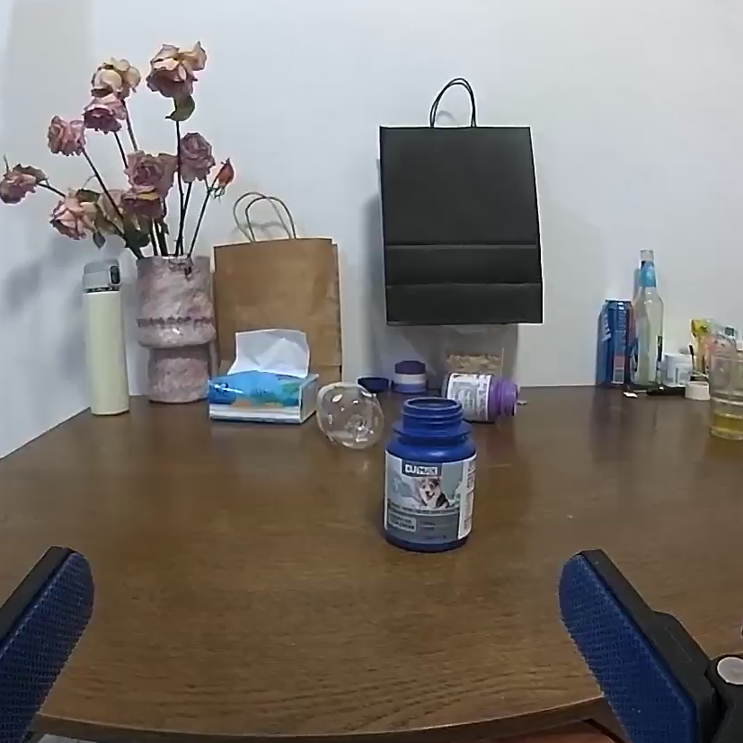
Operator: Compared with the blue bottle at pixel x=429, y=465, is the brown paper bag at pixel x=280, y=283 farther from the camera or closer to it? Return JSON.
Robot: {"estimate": "farther"}
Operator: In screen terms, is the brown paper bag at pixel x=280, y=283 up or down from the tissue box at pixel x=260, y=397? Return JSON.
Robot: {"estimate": "up"}
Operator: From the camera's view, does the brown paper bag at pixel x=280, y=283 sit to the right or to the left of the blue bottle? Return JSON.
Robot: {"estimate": "left"}
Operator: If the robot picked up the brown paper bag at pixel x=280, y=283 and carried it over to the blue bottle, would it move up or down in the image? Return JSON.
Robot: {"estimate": "down"}
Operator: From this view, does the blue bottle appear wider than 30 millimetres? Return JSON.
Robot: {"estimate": true}
